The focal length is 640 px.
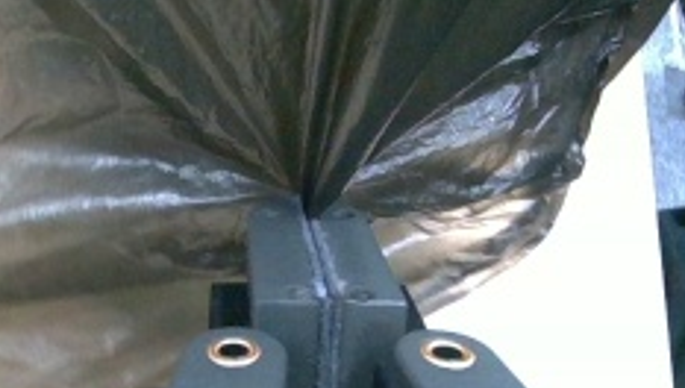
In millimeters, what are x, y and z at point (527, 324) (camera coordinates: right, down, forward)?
(64, 47, 238)

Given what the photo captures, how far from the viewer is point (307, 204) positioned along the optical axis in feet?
0.417

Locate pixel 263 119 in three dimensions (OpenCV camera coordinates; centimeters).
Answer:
(-1.6, -1.5, 12.4)

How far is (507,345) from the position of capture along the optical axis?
0.230 meters

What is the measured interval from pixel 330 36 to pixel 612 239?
0.663ft

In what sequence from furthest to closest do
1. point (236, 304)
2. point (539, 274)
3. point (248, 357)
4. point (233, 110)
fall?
point (539, 274) → point (233, 110) → point (236, 304) → point (248, 357)

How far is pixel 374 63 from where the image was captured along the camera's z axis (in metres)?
0.111

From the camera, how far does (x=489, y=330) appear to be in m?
0.233

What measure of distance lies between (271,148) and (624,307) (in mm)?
178

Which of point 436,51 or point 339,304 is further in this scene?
point 436,51

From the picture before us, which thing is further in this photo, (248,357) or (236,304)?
(236,304)

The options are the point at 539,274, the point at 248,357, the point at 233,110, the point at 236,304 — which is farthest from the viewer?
the point at 539,274

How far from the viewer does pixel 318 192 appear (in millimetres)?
125

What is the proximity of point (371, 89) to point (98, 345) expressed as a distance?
4.12 inches

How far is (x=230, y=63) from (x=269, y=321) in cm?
5.5

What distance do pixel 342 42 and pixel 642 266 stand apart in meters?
0.203

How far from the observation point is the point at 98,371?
165 mm

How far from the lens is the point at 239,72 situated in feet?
0.386

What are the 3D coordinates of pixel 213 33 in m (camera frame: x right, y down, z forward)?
(-0.024, -0.029, 0.114)

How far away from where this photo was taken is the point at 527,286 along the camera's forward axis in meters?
0.249

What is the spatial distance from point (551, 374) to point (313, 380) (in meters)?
0.166

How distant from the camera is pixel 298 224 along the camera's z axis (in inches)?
4.46

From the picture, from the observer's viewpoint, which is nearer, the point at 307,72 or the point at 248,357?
the point at 248,357
